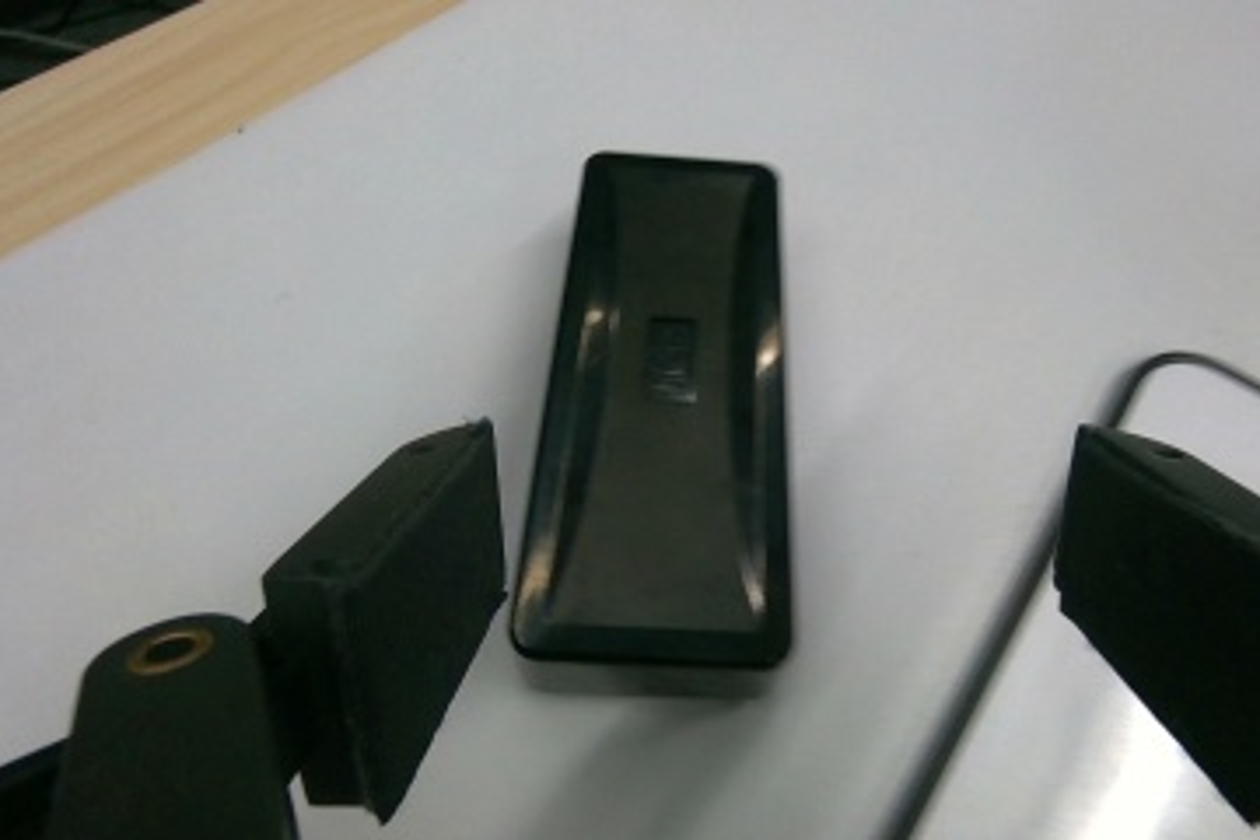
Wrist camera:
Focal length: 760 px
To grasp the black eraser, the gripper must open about 48 mm.
